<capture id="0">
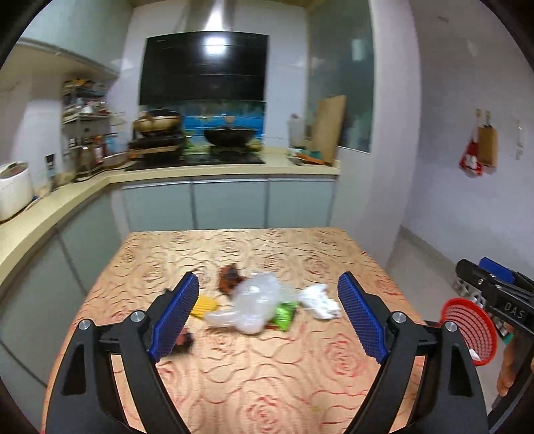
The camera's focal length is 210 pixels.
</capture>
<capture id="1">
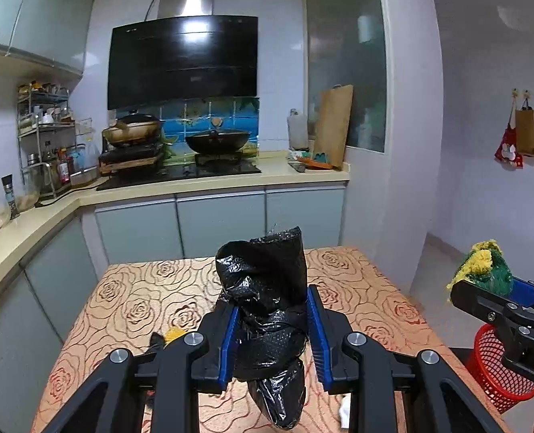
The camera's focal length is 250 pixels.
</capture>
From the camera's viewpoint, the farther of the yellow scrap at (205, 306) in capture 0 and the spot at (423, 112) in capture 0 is the spot at (423, 112) in capture 0.
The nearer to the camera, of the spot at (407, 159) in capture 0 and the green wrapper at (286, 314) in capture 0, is the green wrapper at (286, 314) in capture 0.
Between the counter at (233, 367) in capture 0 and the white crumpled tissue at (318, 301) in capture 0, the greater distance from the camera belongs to the white crumpled tissue.
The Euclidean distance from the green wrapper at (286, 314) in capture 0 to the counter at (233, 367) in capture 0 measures 112 millimeters.
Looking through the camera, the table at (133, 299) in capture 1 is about 422 millimeters away.
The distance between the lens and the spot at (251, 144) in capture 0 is 1382 millimeters.
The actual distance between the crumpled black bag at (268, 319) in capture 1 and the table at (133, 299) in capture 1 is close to 435 millimeters.
